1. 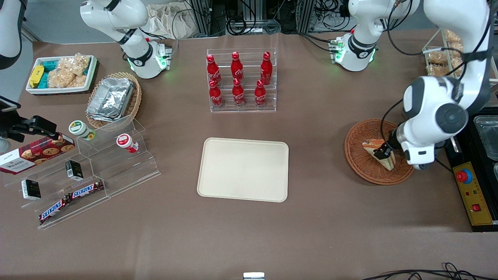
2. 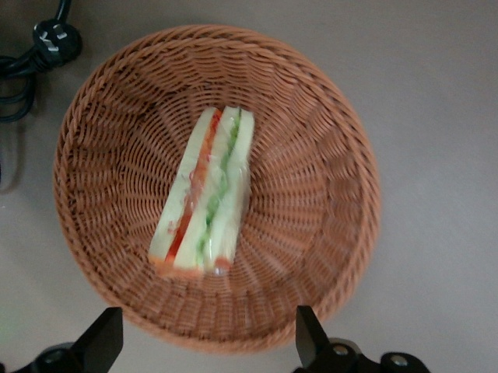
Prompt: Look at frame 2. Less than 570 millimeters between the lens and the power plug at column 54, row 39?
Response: Yes

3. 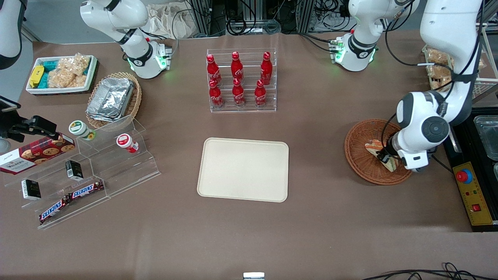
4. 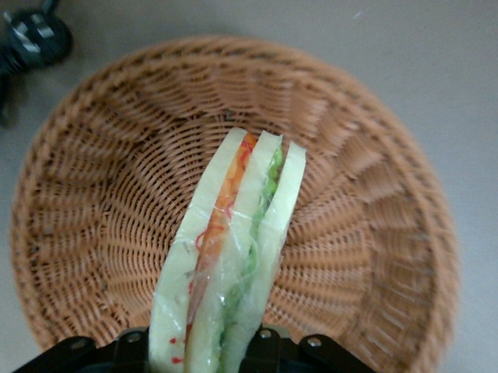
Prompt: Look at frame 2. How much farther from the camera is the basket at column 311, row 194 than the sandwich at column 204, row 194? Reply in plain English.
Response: by 80 millimeters

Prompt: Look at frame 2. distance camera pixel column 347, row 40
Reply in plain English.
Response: The depth is 269 millimeters.

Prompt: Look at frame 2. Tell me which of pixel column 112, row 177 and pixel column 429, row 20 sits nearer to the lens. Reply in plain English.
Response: That would be pixel column 429, row 20.

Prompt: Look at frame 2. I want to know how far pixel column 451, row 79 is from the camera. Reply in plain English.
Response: Looks like 260 millimeters.

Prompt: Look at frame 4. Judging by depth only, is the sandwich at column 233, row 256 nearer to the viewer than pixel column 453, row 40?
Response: Yes

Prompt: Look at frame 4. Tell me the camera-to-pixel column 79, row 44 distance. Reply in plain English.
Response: Approximately 240 millimeters.

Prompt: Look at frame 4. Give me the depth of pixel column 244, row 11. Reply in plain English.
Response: Roughly 219 millimeters.

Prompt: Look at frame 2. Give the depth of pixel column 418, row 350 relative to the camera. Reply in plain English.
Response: It's 312 millimeters away.

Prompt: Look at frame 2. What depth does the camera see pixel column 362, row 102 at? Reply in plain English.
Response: It's 277 millimeters away.

